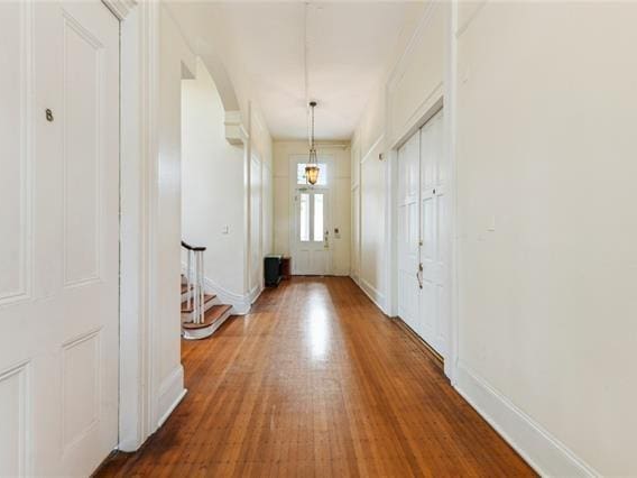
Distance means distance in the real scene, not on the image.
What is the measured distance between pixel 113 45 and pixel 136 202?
0.79 m

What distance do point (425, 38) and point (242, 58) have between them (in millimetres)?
2533

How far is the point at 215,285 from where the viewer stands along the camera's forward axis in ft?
17.6

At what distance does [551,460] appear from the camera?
5.54 feet

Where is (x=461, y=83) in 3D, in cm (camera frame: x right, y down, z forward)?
(103, -112, 262)

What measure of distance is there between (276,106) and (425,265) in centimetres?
450

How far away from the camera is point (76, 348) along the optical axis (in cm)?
156

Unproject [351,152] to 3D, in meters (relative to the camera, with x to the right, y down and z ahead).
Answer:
(0.85, -2.25, 9.43)

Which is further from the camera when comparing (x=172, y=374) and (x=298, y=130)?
(x=298, y=130)

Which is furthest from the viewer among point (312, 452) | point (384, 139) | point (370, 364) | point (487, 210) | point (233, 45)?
point (384, 139)

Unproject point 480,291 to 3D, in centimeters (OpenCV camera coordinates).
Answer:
(106, 34, 239)

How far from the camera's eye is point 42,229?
1347mm

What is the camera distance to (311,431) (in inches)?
84.0

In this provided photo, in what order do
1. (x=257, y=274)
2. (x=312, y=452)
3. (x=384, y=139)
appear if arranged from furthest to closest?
(x=257, y=274) → (x=384, y=139) → (x=312, y=452)

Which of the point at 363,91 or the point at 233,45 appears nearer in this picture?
the point at 233,45

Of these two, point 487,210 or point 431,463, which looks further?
point 487,210

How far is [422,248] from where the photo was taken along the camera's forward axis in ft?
12.9

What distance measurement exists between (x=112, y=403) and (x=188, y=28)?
8.31ft

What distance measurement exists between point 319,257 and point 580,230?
8288 mm

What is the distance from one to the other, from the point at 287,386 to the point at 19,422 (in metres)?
1.79

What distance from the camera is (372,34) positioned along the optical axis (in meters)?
4.25

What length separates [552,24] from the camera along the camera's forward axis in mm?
1693

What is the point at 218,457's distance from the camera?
73.8 inches
